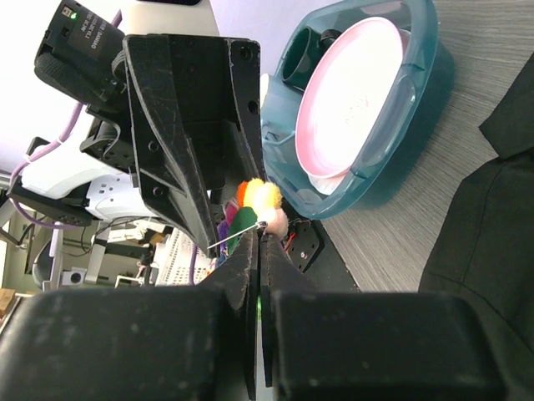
Tell me whether the black garment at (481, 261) is left or right of the end effector.
Answer:
right
the depth at the black garment, in cm?
Answer:
25.2
